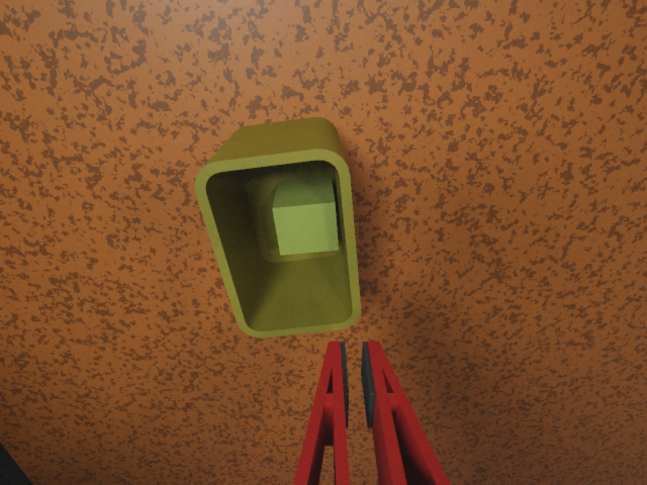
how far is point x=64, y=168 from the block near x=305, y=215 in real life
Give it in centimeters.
15.9 cm.
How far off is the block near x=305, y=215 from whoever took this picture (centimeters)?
18.9 cm.
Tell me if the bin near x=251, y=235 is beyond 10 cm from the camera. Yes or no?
Yes.
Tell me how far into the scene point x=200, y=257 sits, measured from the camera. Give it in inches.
10.0 in.
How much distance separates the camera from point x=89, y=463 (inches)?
14.8 in.
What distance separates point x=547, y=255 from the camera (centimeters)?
26.1 cm.
